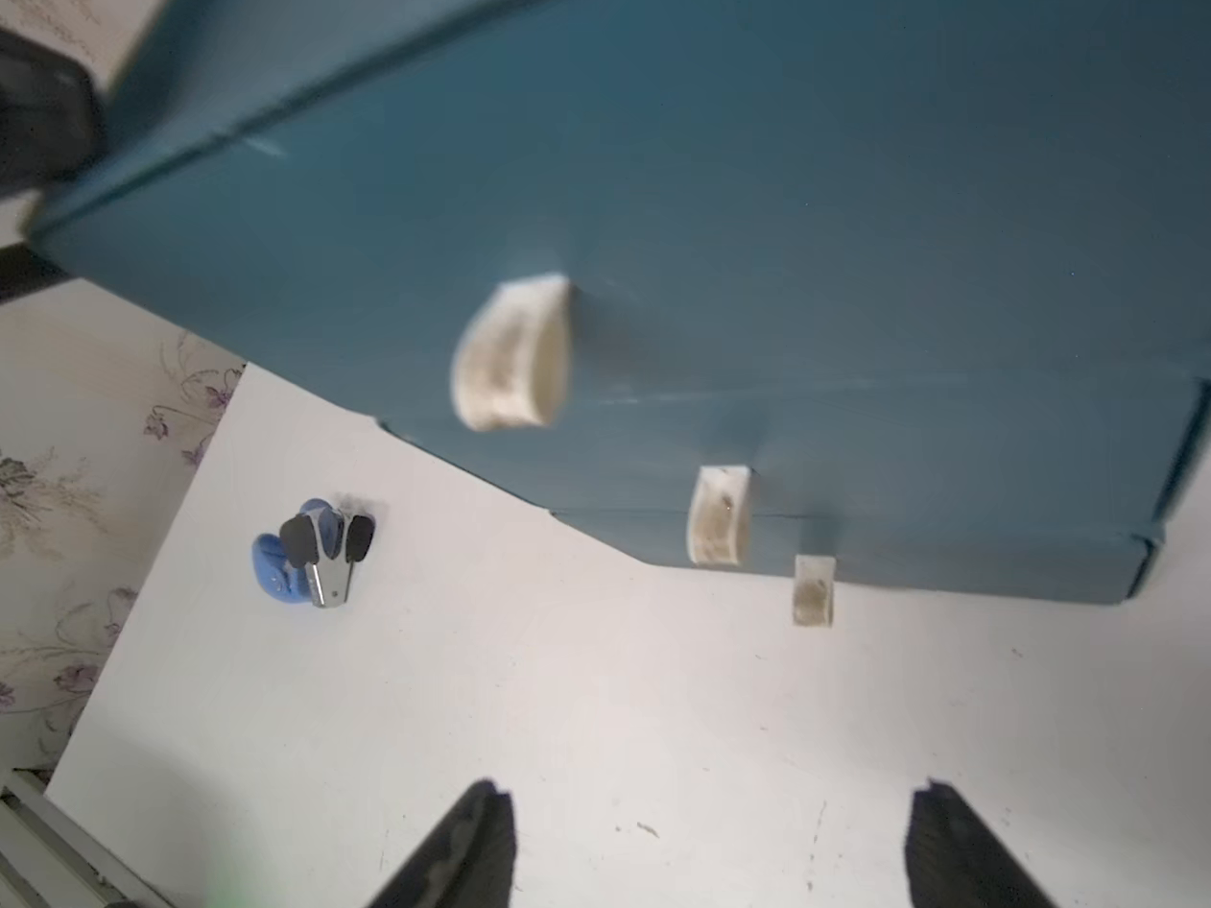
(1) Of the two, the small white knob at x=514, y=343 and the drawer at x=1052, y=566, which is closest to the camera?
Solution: small white knob
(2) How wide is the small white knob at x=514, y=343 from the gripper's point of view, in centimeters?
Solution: 1.6
